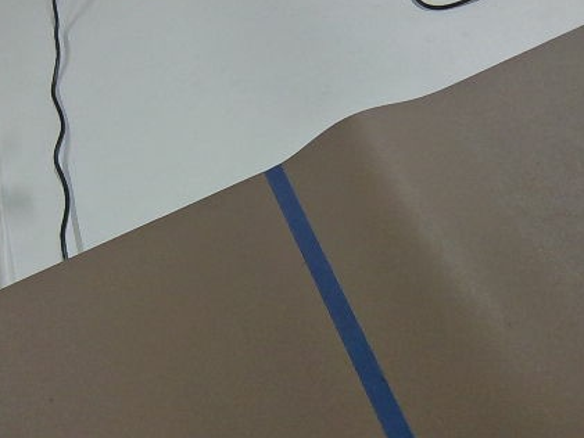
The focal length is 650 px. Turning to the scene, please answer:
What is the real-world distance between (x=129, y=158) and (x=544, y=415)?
0.382 meters

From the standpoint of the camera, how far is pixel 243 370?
293mm

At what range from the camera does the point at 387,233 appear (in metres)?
0.311

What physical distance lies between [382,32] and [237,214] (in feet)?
0.884

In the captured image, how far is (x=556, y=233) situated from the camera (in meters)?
0.292

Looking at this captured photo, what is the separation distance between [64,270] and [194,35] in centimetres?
31.1

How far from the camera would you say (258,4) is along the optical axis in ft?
1.941

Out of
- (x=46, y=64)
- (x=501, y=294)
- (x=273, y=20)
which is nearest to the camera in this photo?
(x=501, y=294)

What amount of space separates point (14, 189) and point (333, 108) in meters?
0.271

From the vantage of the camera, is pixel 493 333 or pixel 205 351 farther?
pixel 205 351

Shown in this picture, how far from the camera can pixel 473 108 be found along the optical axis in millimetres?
340

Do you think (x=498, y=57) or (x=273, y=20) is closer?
(x=498, y=57)

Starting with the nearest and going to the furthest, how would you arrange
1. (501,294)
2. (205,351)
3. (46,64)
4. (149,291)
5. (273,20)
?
(501,294) → (205,351) → (149,291) → (273,20) → (46,64)

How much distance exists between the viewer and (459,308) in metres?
0.283

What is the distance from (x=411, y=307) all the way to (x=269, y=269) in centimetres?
7.2

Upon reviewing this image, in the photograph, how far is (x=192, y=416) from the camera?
11.33 inches

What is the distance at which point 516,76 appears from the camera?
1.129ft

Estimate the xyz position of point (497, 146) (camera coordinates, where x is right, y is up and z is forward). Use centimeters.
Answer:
(10.3, 3.7, 32.5)

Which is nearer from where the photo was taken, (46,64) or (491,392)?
(491,392)

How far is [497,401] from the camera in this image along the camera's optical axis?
258mm

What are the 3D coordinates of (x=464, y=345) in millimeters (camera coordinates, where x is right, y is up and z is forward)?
(74, -54, 274)

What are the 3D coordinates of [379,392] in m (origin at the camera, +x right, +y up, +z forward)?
(0.037, -0.074, 0.272)
